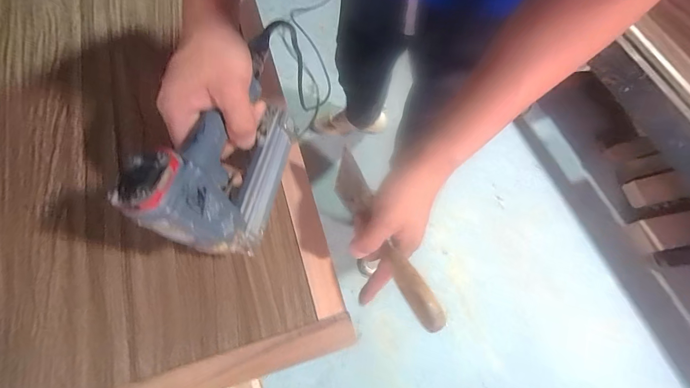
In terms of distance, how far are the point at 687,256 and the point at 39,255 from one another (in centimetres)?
162.8

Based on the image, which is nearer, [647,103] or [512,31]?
[512,31]

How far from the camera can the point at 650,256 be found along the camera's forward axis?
44.62 inches

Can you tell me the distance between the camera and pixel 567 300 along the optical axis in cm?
109.7

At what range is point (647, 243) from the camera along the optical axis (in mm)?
1147

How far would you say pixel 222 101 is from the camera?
291mm

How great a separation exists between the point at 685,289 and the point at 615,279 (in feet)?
0.811

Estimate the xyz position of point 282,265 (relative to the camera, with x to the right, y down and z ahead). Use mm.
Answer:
(-75, 85, 407)

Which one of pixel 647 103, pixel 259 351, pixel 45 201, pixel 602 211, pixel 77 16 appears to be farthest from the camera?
pixel 602 211

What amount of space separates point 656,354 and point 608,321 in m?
0.150

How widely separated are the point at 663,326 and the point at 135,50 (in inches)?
62.26

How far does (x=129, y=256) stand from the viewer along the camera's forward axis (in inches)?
15.98

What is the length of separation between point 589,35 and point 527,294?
1.030 m

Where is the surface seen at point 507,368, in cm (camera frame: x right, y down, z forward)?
(49.4, 53.3, 103.9)

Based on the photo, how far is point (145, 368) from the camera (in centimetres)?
36.1

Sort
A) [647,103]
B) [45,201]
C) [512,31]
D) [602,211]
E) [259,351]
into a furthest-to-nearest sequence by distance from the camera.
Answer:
[602,211] → [647,103] → [45,201] → [259,351] → [512,31]

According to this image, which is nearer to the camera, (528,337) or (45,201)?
(45,201)

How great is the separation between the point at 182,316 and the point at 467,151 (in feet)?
1.167

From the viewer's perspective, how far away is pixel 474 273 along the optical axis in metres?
1.152

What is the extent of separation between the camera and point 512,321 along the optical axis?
1090 mm

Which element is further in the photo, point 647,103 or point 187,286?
point 647,103

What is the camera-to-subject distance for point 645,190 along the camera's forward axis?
117.2cm

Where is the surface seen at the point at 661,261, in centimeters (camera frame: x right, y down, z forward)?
(103.7, 22.1, 111.9)
